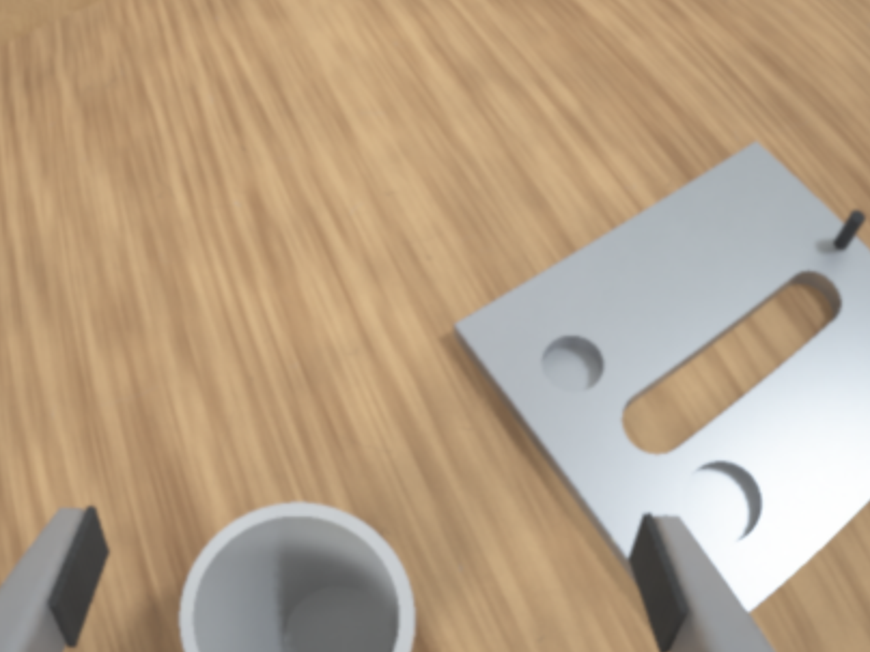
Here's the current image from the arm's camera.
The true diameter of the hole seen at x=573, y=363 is 2.0 centimetres.
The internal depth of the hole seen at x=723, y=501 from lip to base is 0.6 centimetres.
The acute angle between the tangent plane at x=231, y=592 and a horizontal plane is 84 degrees.
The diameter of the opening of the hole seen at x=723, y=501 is 2.6 centimetres.
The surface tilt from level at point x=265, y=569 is 83 degrees.
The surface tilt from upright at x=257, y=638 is 9 degrees.
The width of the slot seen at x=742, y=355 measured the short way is 2.2 centimetres.
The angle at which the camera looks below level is 61 degrees.
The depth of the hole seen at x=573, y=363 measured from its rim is 0.7 centimetres.
